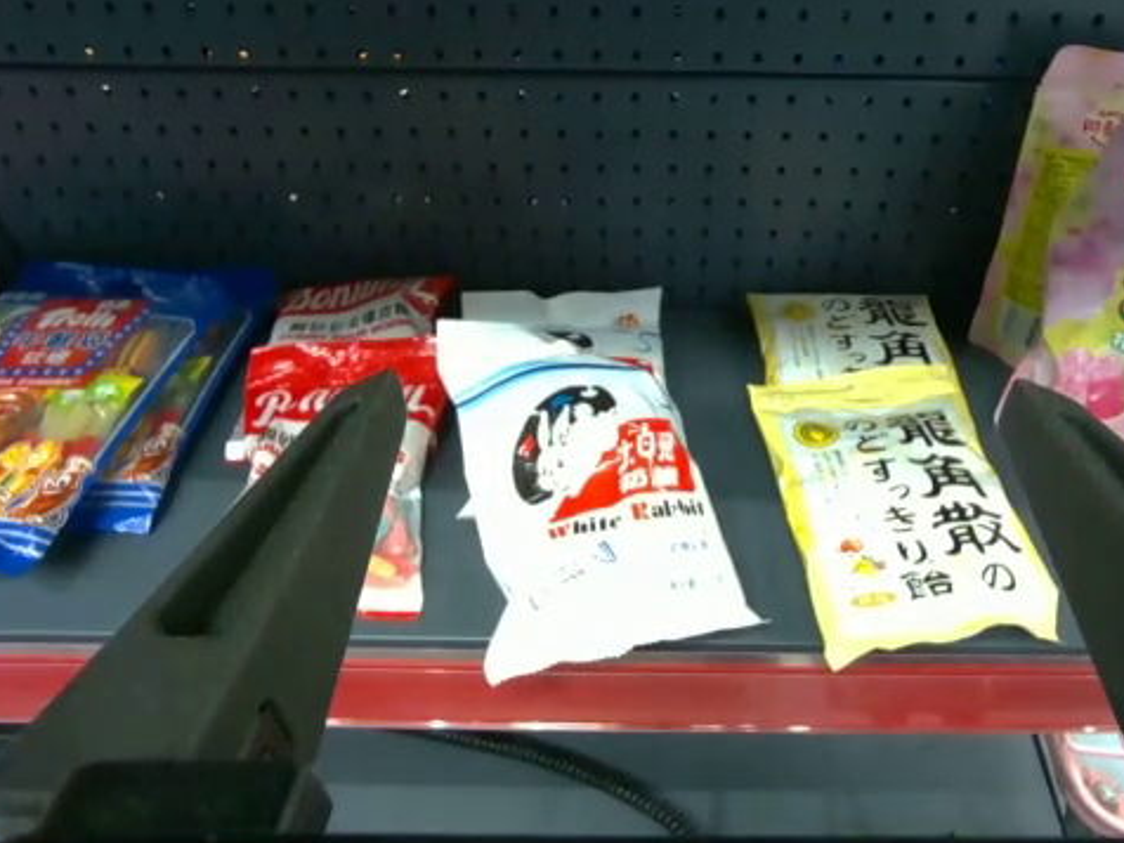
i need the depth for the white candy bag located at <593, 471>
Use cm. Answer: Depth: 35.6cm.
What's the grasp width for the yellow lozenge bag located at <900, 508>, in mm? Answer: I'd estimate 107mm.
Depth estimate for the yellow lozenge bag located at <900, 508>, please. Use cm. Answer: Close to 36.8cm.
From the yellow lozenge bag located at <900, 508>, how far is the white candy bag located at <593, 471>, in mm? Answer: I get 146mm.
